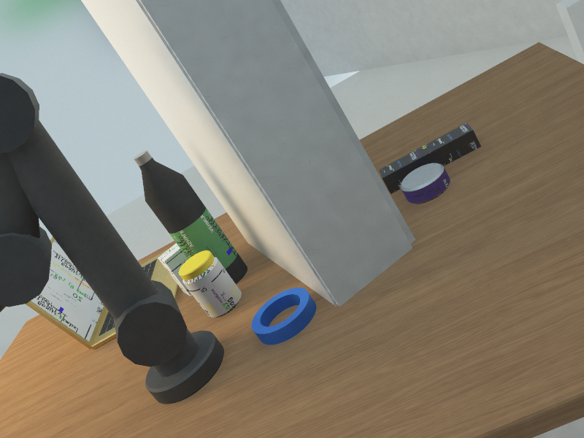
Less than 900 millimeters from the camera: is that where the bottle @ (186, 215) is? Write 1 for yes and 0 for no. 0
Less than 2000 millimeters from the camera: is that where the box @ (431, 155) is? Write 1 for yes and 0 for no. 1
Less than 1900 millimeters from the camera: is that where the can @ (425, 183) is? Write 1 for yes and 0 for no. 1
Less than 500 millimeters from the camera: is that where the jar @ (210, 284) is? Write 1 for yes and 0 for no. 0
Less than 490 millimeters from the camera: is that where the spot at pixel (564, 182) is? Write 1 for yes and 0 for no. 0
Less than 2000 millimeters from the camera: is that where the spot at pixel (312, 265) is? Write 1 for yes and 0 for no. 1
